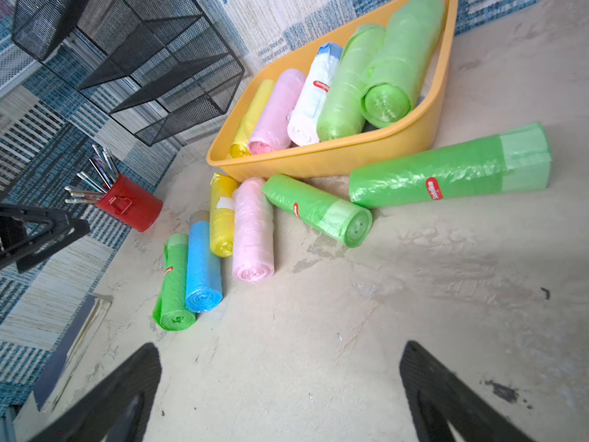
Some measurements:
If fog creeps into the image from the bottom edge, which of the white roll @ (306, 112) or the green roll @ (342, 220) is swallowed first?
the green roll
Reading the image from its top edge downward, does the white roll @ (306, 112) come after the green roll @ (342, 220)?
no
